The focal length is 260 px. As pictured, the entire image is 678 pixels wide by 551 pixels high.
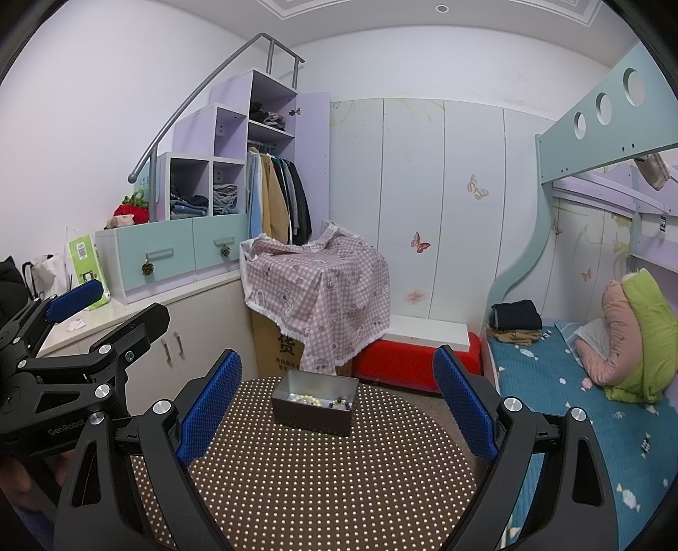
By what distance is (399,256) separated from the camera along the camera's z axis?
167.4cm

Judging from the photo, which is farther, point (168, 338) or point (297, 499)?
point (168, 338)

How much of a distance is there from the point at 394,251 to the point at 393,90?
1139mm

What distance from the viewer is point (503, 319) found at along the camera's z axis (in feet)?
4.06

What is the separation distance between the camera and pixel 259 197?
1.32 m

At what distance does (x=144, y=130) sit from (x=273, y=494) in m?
1.58

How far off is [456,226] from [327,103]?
1.20m

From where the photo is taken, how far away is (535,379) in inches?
34.25

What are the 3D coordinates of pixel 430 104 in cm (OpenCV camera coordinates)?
(62.7, -114.5, 132.3)

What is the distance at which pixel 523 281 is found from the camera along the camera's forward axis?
135.1 centimetres

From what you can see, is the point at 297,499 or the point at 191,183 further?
the point at 191,183

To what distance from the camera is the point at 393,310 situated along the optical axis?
69.79 inches

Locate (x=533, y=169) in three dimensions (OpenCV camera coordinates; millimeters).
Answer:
(1240, -697, 1157)

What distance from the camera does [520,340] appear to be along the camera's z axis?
3.841ft

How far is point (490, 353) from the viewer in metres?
1.19

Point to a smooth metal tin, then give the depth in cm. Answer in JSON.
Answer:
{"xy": [312, 407], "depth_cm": 39.7}

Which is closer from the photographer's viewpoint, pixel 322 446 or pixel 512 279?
pixel 322 446

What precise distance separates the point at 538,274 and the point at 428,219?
2.708 ft
